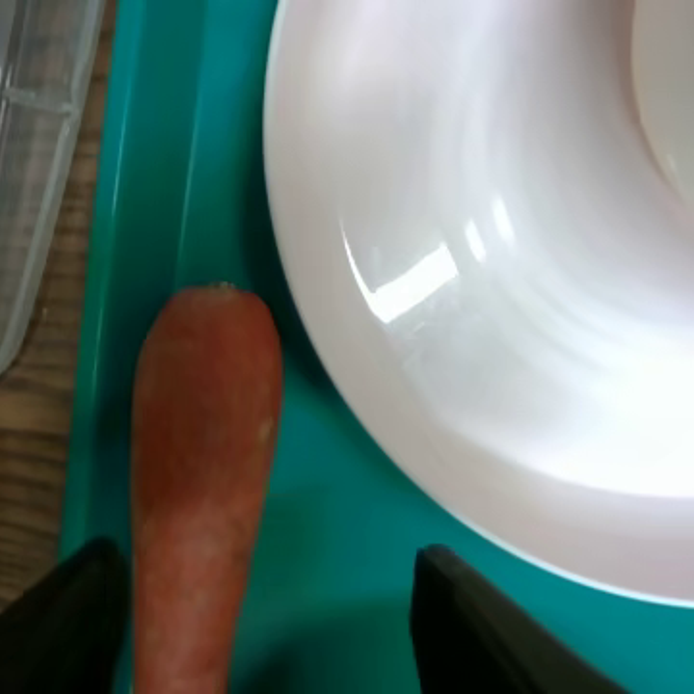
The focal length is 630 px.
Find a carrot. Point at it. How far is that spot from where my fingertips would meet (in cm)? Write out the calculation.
Where the fingertips would meet: pixel (265, 570), depth ~ 9.5 cm
Carrot: pixel (207, 388), depth ~ 11.7 cm
Ahead = object depth - fingertip depth = 11.7 - 9.5 = 2.2 cm
Right of the fingertips ~ -1.1 cm
Down from the fingertips ~ -2.6 cm
Straight-line distance = sqrt(ahead**2 + right**2 + down**2) = sqrt(2.2**2 + (-1.1)**2 + (-2.6)**2) = 3.6 cm
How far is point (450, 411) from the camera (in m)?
0.14
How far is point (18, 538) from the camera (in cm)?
15.0
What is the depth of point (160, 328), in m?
0.12
